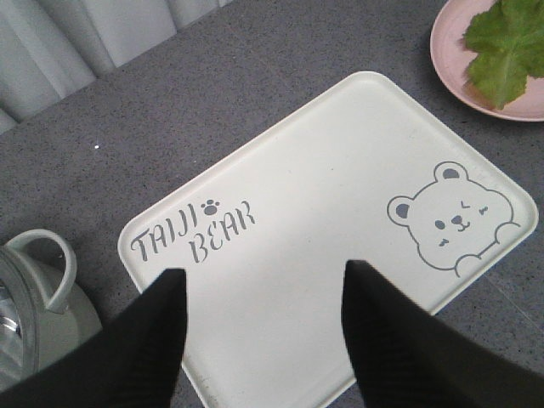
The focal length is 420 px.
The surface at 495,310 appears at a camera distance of 0.398 m.
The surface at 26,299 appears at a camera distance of 0.313 m.
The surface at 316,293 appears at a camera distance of 0.419 m.
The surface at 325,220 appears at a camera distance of 0.454 m.
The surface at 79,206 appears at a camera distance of 0.499 m.
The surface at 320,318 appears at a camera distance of 0.408 m.
